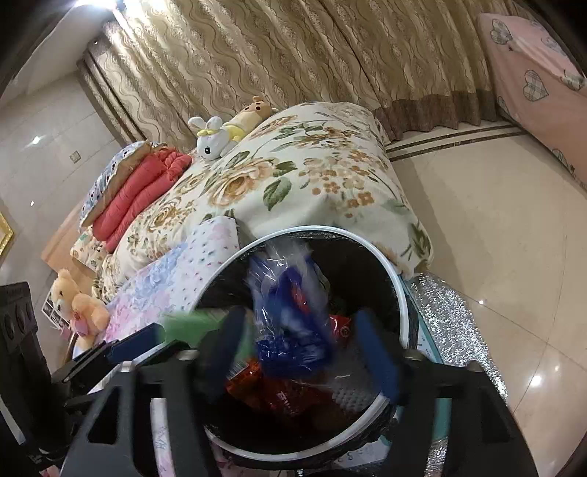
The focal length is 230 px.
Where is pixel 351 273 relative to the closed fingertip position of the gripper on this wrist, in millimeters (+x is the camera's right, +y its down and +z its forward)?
(49, -16, 81)

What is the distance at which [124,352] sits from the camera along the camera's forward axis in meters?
0.131

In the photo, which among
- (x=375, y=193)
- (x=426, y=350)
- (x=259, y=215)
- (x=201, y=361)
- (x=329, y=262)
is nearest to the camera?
(x=201, y=361)

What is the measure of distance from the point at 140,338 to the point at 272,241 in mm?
157

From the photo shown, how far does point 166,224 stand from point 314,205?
0.452 m

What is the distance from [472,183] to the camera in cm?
76.1

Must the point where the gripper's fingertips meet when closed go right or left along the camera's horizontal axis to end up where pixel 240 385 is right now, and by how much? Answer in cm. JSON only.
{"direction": "left", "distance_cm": 5.4}

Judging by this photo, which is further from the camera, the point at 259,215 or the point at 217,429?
the point at 259,215

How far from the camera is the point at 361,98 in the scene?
1084mm

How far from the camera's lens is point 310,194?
1.204 ft

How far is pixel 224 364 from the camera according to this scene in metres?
0.087

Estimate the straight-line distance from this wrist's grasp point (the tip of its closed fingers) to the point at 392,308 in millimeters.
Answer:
62

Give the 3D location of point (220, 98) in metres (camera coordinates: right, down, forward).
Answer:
(-0.523, -1.028, 1.189)

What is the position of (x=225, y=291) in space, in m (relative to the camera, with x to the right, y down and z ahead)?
(-0.079, 0.043, 0.233)

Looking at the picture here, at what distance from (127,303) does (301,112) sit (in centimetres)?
74.4

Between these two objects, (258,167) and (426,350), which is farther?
(258,167)

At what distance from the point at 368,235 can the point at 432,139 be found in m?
1.223

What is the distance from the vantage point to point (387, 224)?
35.6 centimetres

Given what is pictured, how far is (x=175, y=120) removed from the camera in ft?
4.148

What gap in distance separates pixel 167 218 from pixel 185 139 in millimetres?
1180

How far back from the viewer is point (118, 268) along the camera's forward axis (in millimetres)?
719

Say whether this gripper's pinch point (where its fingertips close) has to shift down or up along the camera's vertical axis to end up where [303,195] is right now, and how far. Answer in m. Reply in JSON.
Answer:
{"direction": "up", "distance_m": 0.132}

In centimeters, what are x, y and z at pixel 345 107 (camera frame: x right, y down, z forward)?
(20.1, -62.2, 81.4)

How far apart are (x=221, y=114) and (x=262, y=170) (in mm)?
1238

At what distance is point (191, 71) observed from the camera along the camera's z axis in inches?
39.88

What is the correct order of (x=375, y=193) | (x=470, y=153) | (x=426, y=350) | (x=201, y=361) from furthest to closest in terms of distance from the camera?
(x=470, y=153) → (x=375, y=193) → (x=426, y=350) → (x=201, y=361)

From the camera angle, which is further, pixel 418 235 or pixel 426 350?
pixel 418 235
